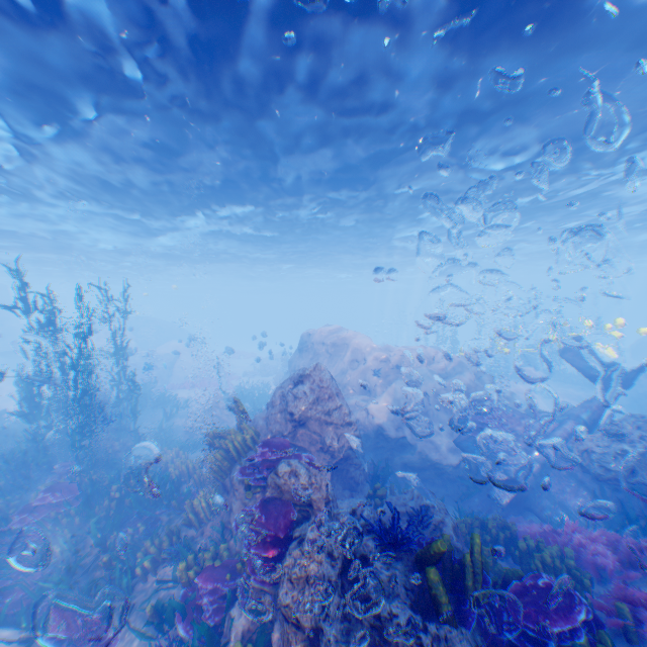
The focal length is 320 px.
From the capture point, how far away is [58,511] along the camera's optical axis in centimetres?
920

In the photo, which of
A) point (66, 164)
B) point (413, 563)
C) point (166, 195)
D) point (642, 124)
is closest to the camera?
point (413, 563)

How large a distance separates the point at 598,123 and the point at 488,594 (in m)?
14.8

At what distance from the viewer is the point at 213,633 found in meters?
5.61

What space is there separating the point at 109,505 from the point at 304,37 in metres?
13.5

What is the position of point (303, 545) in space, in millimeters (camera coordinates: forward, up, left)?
(4352, -2985, 265)

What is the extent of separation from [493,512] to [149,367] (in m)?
15.4

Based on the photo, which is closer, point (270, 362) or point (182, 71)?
point (182, 71)

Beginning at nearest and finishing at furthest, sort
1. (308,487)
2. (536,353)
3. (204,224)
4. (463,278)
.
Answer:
(308,487)
(204,224)
(536,353)
(463,278)

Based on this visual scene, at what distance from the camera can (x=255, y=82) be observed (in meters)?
8.90

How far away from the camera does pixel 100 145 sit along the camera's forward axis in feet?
38.9

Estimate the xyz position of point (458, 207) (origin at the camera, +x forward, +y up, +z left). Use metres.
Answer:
(20.14, 7.21, -8.40)

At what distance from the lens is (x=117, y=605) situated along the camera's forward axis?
6.80 metres

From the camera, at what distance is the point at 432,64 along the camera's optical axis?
8430 mm

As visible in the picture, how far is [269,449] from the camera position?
6992mm

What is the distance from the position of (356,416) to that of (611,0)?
13699 mm

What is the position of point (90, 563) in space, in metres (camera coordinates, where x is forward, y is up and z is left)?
(7.99, -5.93, 5.76)

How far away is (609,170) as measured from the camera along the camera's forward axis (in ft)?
50.1

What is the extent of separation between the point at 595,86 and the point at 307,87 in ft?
27.6

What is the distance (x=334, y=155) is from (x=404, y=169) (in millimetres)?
3551

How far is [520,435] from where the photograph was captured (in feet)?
40.0

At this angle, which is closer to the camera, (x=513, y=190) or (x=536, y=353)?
(x=513, y=190)

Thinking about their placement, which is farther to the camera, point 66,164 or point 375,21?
point 66,164
